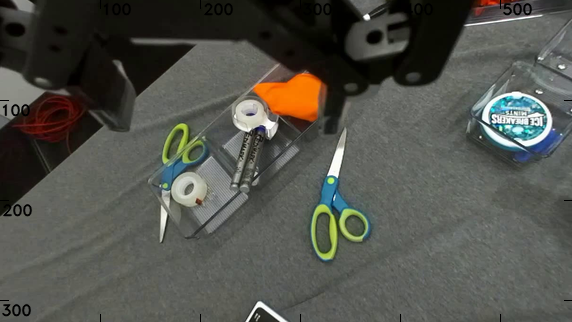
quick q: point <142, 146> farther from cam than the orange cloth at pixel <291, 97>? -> Yes.
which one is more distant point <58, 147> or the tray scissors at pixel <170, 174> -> Point <58, 147>.
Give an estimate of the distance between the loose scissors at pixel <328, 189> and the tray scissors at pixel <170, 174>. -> 25.6 cm.
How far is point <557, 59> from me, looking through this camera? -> 49.0 cm.
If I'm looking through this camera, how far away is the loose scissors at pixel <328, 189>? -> 51.6 cm.
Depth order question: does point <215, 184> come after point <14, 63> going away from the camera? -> Yes.
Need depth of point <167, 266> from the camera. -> 54.5 cm.
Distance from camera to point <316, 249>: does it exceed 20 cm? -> Yes.
